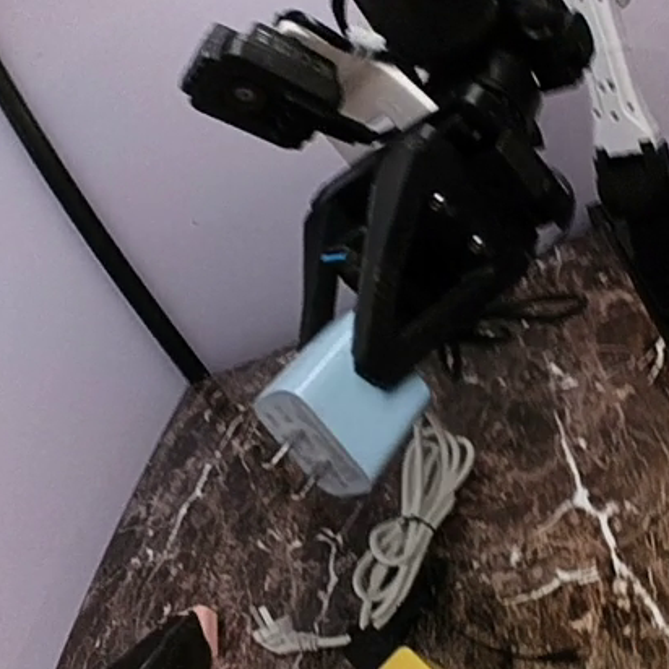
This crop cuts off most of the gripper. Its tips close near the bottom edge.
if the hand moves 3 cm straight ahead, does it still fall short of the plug Yes
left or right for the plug Left
